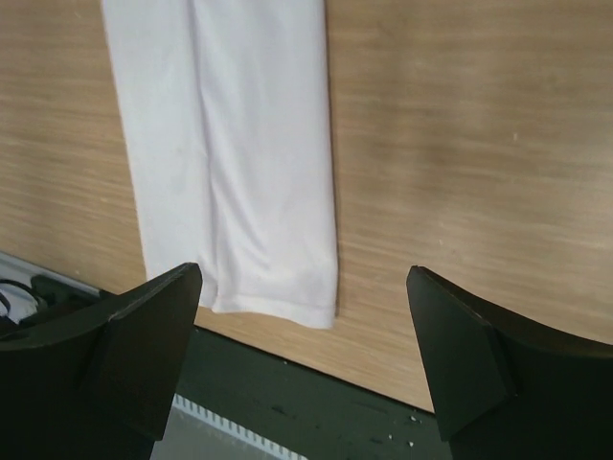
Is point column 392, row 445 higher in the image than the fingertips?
no
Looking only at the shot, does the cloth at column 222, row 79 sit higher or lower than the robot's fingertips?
higher
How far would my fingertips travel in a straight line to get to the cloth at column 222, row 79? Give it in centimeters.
21.8
